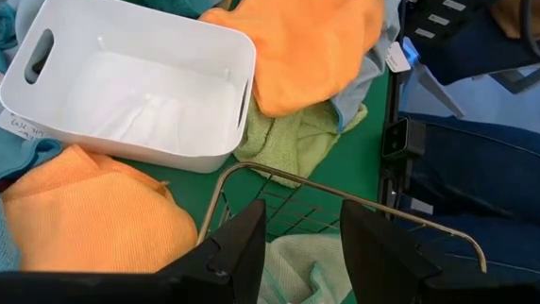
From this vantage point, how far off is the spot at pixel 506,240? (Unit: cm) Depth: 50.5 cm.
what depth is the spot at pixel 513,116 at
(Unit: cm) Somewhere near 163.0 cm.
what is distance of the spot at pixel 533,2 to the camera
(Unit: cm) Looks like 90.2 cm.
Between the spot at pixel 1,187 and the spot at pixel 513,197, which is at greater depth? Farther: the spot at pixel 513,197
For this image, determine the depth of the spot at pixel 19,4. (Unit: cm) 27.1 cm.
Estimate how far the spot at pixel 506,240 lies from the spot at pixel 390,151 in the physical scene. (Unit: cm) 31.7 cm
